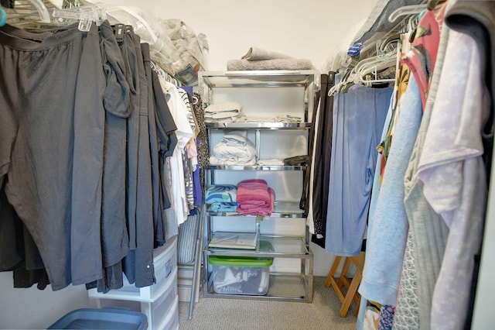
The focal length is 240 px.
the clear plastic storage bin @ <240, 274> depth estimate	1.7 m
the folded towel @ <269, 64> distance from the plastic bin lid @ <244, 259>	1.3 m
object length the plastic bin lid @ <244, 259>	0.4 m
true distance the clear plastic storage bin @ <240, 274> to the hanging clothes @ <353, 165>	1.1 m
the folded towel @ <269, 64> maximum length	0.5 m
